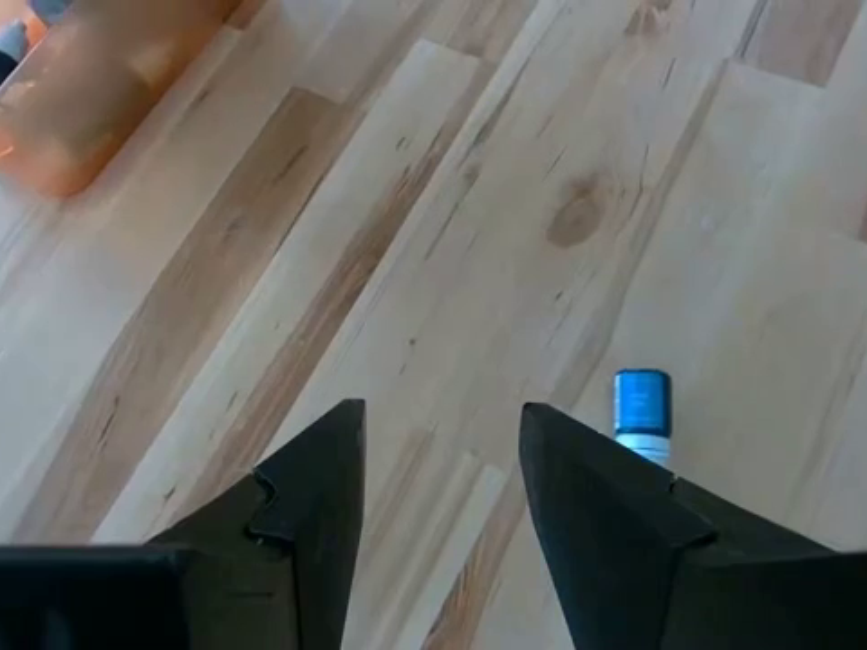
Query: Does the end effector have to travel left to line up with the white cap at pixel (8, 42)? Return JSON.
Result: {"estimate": true}
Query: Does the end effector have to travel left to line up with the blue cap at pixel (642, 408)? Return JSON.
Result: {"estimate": false}
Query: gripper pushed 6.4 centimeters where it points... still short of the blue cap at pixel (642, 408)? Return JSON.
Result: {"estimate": true}
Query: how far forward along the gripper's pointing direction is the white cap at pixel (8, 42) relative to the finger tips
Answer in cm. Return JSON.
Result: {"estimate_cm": 23.9}
